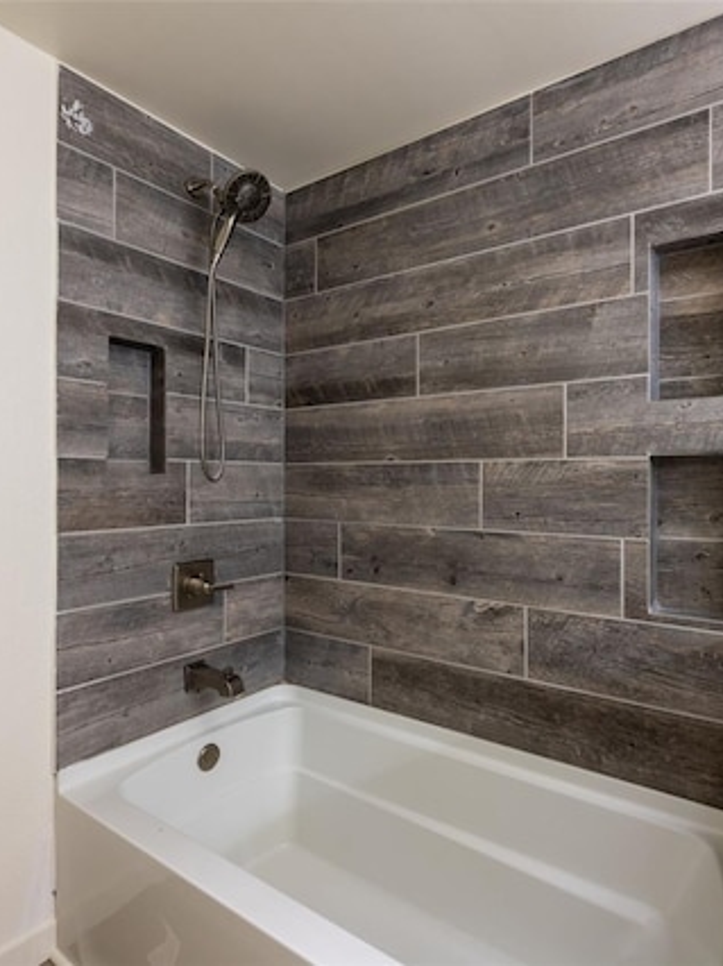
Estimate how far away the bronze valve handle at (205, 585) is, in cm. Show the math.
Edge pixels: (171, 585), (233, 585)
Real size: about 18.5 cm
Apparent size = 233 - 171 = 62 px
Focal length: about 600 px
Distance from the camera = focal length * real size / apparent size = 600 * 18.5 / 62 = 179.0 cm
